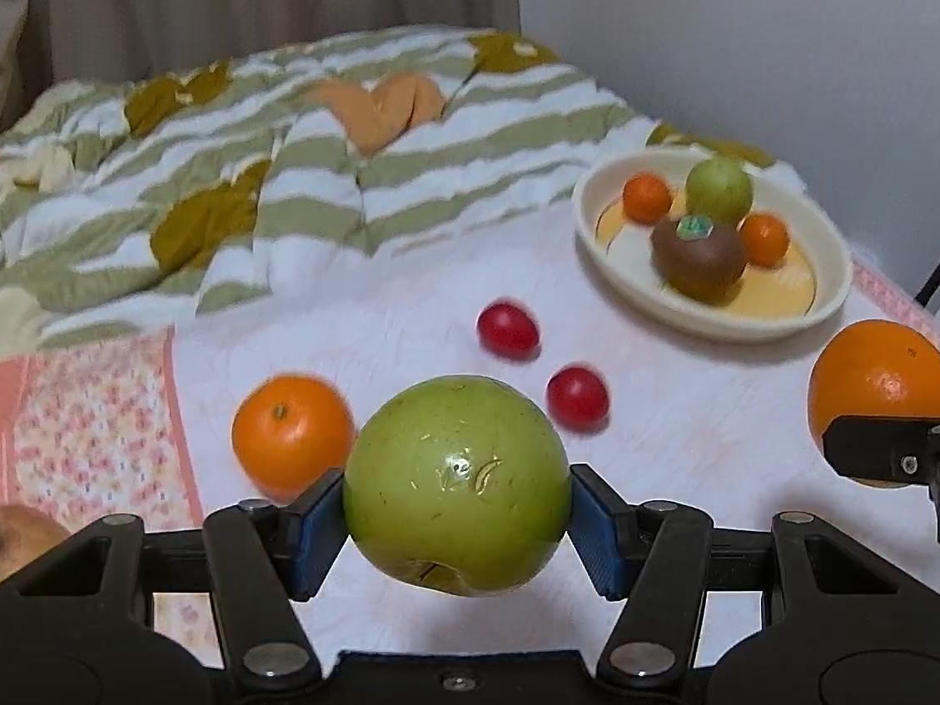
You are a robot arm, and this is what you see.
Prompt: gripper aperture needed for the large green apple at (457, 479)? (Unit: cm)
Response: 4.9cm

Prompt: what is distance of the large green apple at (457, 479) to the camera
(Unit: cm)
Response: 12.2cm

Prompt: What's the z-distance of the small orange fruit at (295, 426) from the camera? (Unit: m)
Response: 0.266m

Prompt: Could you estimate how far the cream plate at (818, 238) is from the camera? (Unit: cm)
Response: 40.2cm

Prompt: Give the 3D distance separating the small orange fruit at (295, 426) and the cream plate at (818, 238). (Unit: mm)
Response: 380mm

